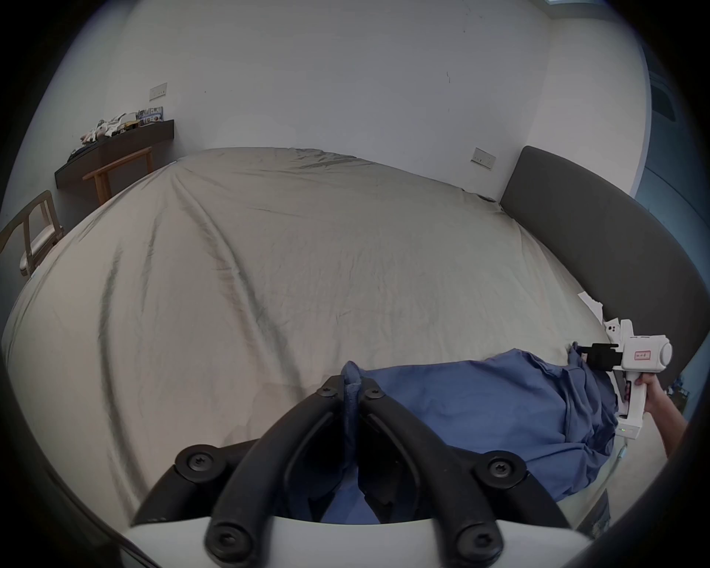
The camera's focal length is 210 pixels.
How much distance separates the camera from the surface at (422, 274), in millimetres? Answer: 342
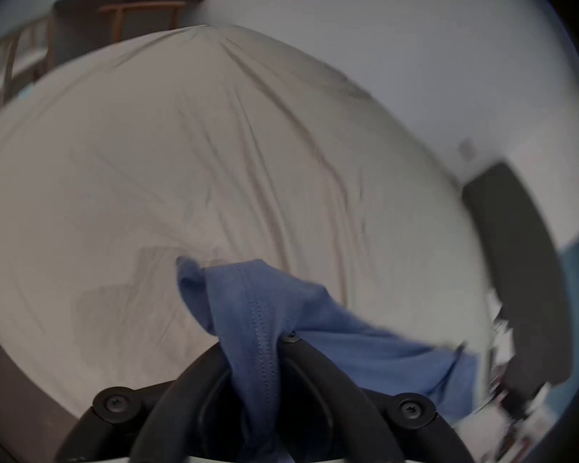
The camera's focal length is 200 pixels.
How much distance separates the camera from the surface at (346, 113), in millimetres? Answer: 569
